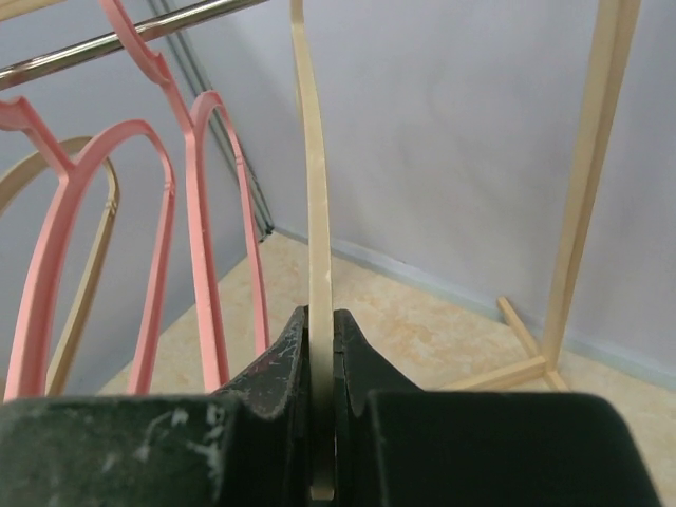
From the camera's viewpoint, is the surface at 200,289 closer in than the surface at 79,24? yes
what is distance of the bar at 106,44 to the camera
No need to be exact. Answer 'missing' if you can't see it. 23 cm
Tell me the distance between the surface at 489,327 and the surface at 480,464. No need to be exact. 70 cm
